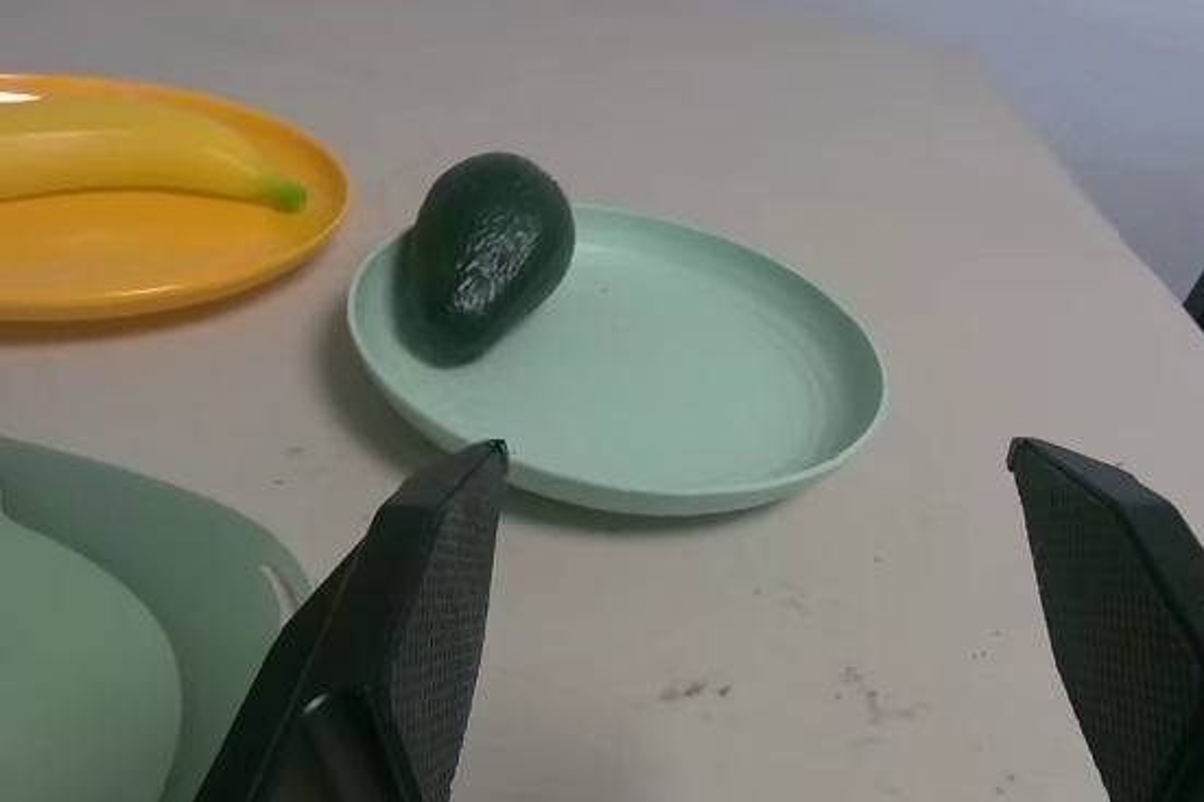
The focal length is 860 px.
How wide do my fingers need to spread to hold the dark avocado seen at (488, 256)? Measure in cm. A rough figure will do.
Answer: 5 centimetres.
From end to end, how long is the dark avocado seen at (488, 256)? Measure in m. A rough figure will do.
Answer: 0.08 metres.
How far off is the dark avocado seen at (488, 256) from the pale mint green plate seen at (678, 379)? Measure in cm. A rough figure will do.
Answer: 8 centimetres.
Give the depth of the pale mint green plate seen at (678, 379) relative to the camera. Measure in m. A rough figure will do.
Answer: 0.32 metres.
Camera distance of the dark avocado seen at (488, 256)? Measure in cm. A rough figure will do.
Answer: 28 centimetres.
